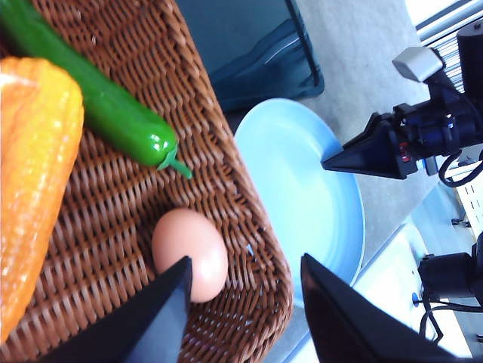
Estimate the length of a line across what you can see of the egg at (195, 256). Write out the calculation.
Physical size ≈ 5.6 cm
Edges: (157, 223), (224, 281)
Apparent size = √((224 - 157)² + (281 - 223)²) = 89 px
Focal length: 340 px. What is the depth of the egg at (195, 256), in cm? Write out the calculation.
Depth = focal length × physical size / apparent size = 340 × 5.6 / 89 = 21.4 cm
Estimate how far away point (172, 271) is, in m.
0.11
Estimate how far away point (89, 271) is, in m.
0.20
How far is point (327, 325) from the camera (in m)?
0.09
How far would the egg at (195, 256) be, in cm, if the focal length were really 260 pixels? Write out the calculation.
Depth = focal length × physical size / apparent size = 260 × 5.6 / 89 = 16.4 cm
